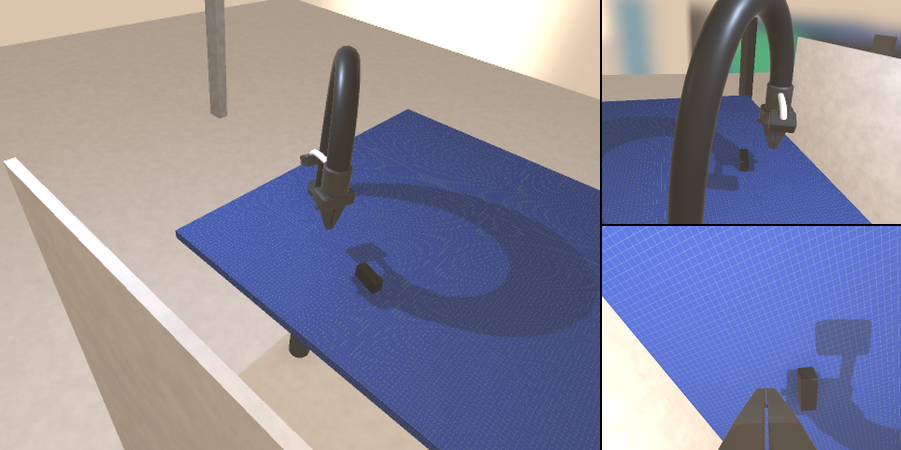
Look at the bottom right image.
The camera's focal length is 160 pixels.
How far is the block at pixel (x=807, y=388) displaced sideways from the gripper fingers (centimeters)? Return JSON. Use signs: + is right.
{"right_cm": 6.9}
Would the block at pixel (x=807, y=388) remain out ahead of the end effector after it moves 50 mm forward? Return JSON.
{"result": true}
